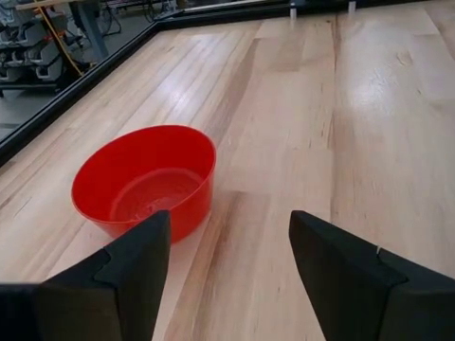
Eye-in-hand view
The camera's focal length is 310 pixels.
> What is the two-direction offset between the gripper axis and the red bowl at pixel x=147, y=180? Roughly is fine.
7cm left; 5cm down.
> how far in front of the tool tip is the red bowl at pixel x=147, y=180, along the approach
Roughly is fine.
About 19cm.
